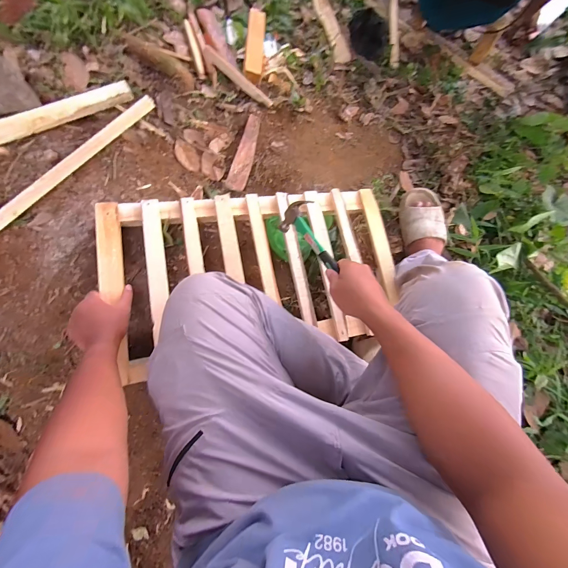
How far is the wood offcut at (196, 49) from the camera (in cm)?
98.8
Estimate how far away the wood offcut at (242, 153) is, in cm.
91.2
